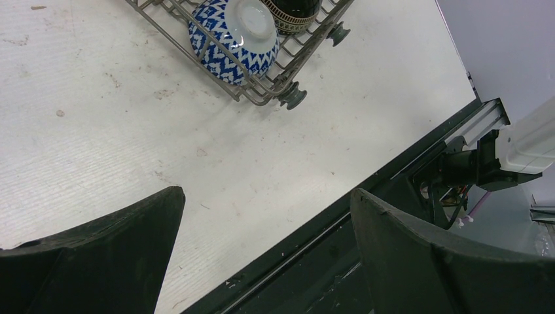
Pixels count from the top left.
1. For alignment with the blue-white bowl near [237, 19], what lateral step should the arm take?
For the blue-white bowl near [237, 19]: 3.9 cm to the left.
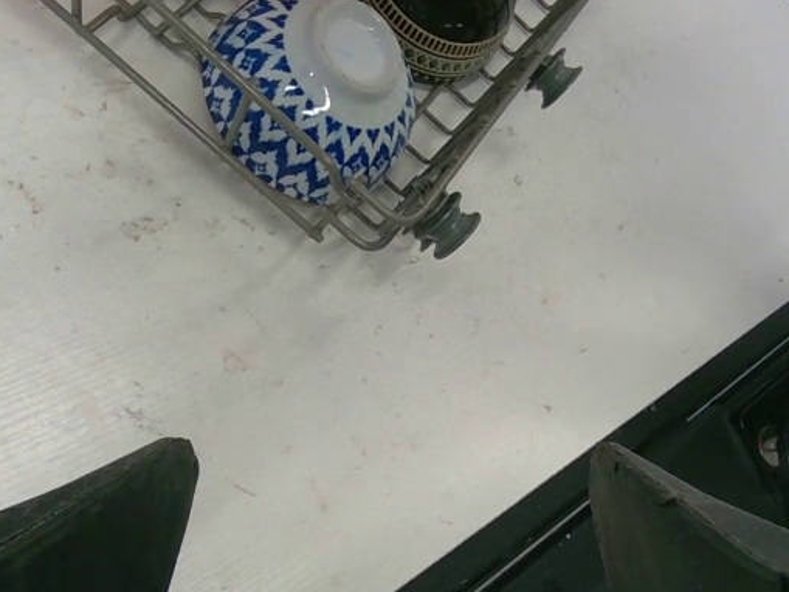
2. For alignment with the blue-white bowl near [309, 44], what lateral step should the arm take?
For the blue-white bowl near [309, 44]: 4.6 cm to the left.
